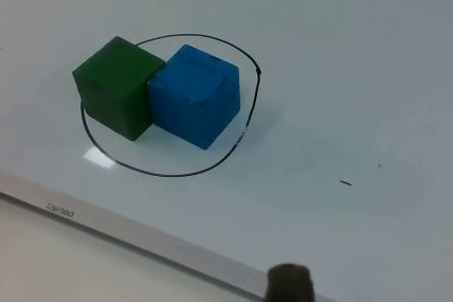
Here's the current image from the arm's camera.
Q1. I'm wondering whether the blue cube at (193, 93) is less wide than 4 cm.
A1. No

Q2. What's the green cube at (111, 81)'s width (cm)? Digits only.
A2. 5.7

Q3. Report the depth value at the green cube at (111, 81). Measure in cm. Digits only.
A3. 46.8

